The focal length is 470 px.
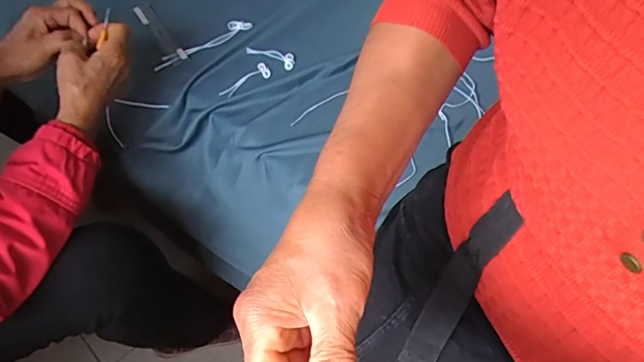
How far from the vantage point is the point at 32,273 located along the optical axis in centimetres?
51.9

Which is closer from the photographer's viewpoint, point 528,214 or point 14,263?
point 528,214

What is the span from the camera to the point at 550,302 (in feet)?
1.087

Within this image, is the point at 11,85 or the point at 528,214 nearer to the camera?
the point at 528,214

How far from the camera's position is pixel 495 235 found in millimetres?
363

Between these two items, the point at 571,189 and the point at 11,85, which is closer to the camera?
the point at 571,189

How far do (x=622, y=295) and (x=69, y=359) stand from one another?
1043 mm

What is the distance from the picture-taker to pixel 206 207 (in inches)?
29.19

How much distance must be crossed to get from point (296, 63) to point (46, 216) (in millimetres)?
418

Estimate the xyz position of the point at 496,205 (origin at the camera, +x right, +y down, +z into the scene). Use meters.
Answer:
(0.137, 0.019, 0.372)

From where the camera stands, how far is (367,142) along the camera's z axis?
0.990 ft

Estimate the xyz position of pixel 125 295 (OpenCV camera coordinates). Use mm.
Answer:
(-233, 137, 564)

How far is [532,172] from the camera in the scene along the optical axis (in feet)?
0.974

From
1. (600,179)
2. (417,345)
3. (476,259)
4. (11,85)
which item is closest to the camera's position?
(600,179)

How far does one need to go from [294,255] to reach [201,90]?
1.662ft

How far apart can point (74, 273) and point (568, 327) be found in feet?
1.646

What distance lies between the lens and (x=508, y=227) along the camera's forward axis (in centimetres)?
35.7

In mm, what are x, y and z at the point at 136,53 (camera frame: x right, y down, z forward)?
(-274, -189, 705)

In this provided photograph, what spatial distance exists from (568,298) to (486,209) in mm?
89

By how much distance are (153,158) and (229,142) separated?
0.113 meters

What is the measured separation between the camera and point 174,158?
70.7cm

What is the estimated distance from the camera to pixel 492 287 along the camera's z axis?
0.372 meters

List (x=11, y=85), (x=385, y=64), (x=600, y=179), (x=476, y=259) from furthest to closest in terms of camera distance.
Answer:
(x=11, y=85) → (x=476, y=259) → (x=385, y=64) → (x=600, y=179)
